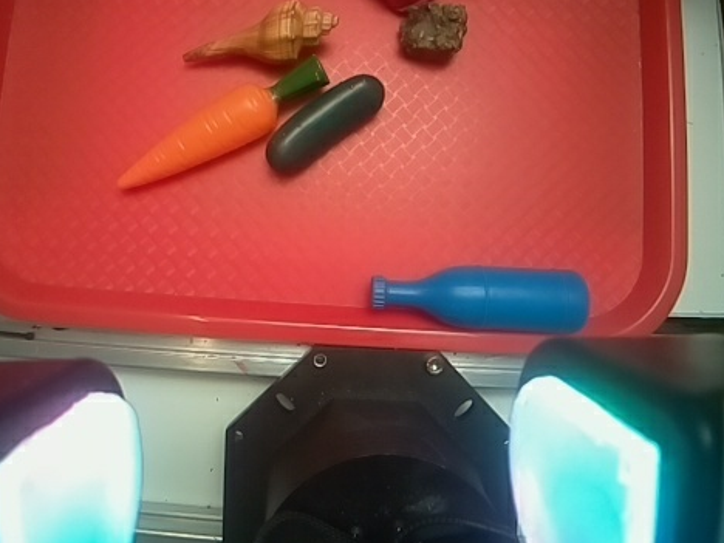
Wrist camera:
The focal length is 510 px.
The blue bottle at [489, 299] won't move. To reach it, does the plastic pickle at [327, 124] go up or down in the image? down
Quick one: the plastic pickle at [327, 124] narrower than 0.011 meters? Answer yes or no. no
In the wrist camera image, does the red tray at [644, 99] need to be moved right or left to be at the plastic pickle at [327, 124]? left
in this photo, which way does the orange carrot at [212, 135] have to slide to end up at the plastic pickle at [327, 124]: right or left? right
For the orange carrot at [212, 135] to reach the location of the blue bottle at [489, 299], what distances along the camera's left/right, up/down and forward/back are needed? (in m) Use signs: + is left and up and forward. -0.141, -0.084, -0.011
Is the red tray at [644, 99] located up or down from the blue bottle at [489, 299], as seen in the picture? up
